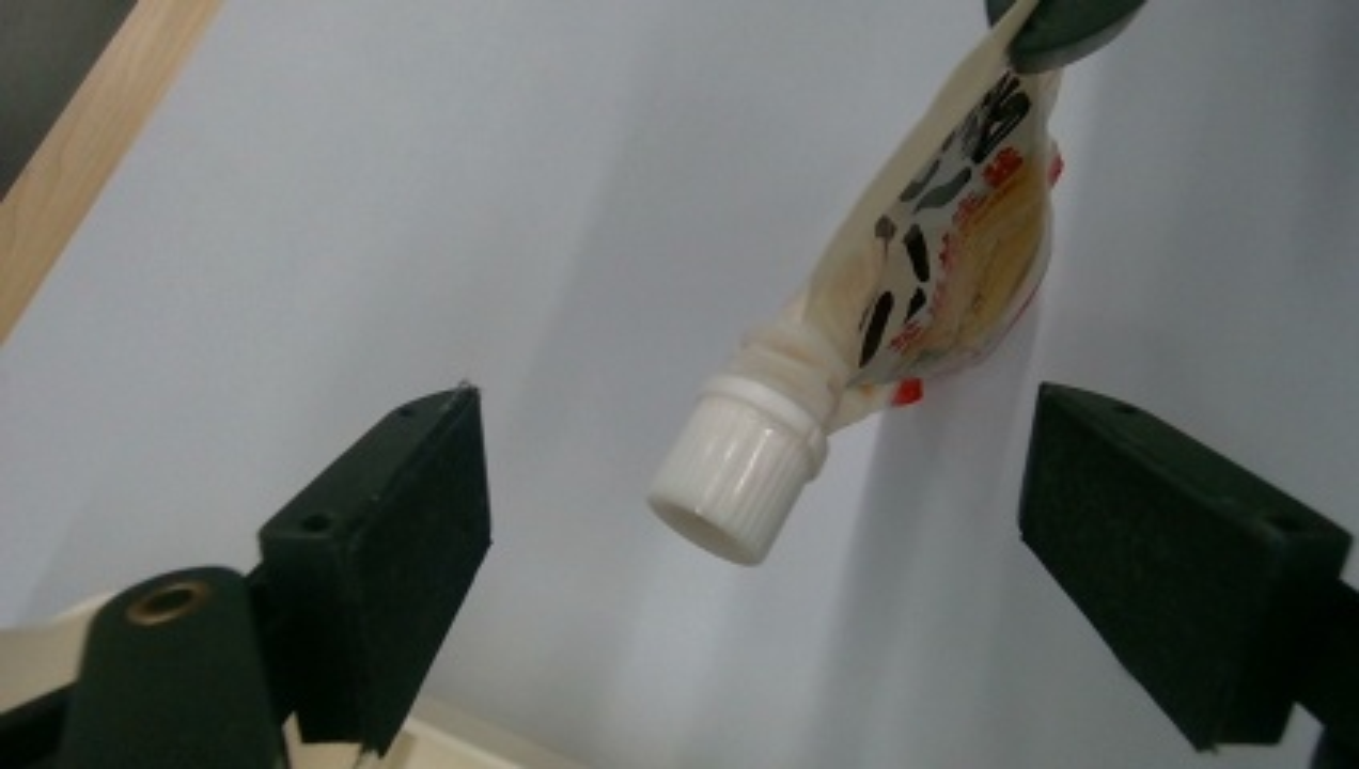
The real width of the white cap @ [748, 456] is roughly 0.016 m.
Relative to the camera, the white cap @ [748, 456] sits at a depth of 0.084 m.
